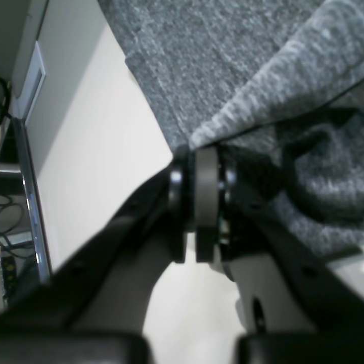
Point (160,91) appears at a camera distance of 21 cm.
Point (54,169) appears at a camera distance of 38 cm.
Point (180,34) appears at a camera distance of 20 cm.
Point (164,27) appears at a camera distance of 21 cm.
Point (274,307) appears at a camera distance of 7 cm.
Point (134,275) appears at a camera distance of 8 cm.
